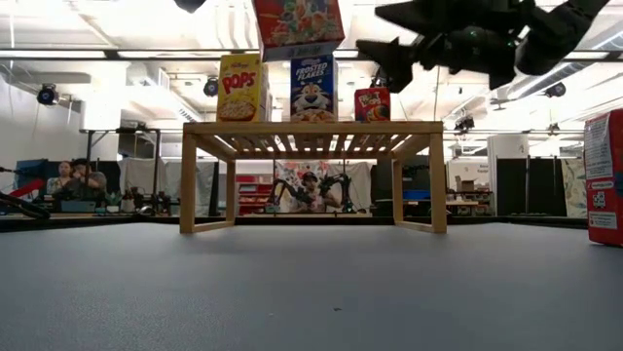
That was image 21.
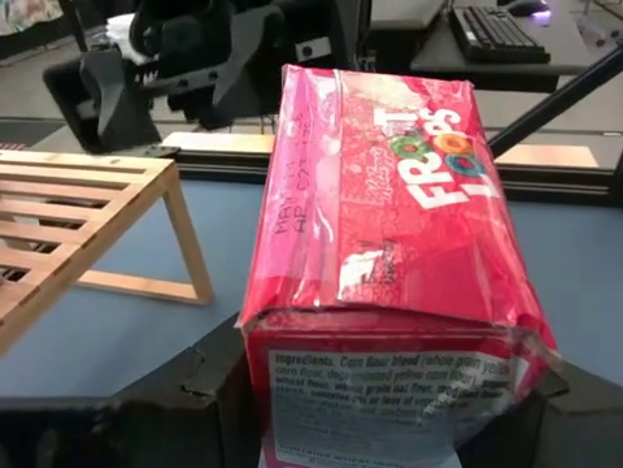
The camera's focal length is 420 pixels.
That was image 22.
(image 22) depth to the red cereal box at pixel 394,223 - 0.063 metres
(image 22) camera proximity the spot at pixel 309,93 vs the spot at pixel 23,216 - The spot at pixel 309,93
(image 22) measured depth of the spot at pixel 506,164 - 0.608 metres
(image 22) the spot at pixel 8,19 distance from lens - 4.698 metres
